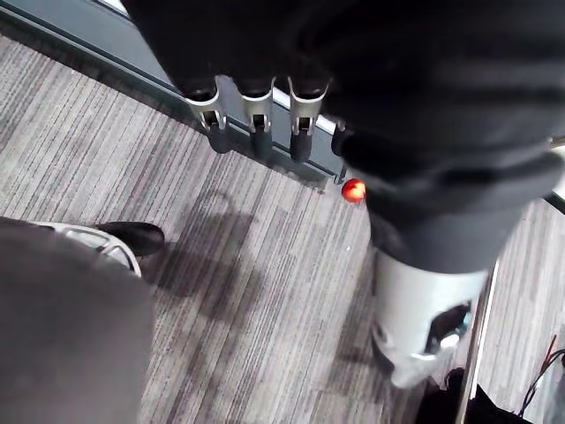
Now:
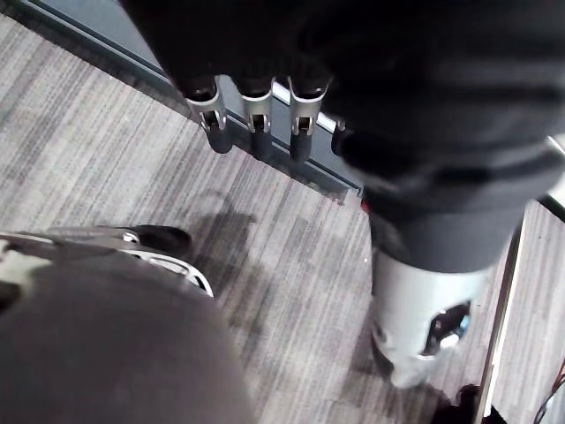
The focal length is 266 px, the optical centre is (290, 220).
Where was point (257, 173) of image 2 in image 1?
[232, 164]
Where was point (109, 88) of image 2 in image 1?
[72, 82]
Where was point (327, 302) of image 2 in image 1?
[309, 293]
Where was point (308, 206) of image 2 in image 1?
[287, 196]
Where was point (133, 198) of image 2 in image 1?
[102, 194]
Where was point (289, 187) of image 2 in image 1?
[267, 178]
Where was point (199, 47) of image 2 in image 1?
on the gripper
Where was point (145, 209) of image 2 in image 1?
[115, 206]
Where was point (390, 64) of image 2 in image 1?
on the gripper
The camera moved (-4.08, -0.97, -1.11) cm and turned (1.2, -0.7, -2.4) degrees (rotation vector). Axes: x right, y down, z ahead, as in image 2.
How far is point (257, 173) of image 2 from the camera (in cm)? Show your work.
Match in image 1: (232, 164)
Lens distortion: small
Without the rotation = (232, 164) rotated by (-1.2, 0.7, 2.4) degrees = (238, 168)
Shift in x = 238 - 257 = -19 px
Pixels from centre = 238 - 290 = -52 px
Depth = (focal length * move right - pixels from centre * move ahead) / shift = (266 * (-4.08) - (-52) * (-1.11)) / (-19) = (-1085.28 - 57.72) / (-19) = -1143 / (-19) = 60.2 cm
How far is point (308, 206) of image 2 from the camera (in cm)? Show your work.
Match in image 1: (287, 196)
Lens distortion: small
Without the rotation = (287, 196) rotated by (-1.2, 0.7, 2.4) degrees = (291, 202)
Shift in x = 291 - 308 = -17 px
Pixels from centre = 291 - 290 = 1 px
Depth = (focal length * move right - pixels from centre * move ahead) / shift = (266 * (-4.08) - 1 * (-1.11)) / (-17) = (-1085.28 - (-1.11)) / (-17) = -1084.17 / (-17) = 63.8 cm
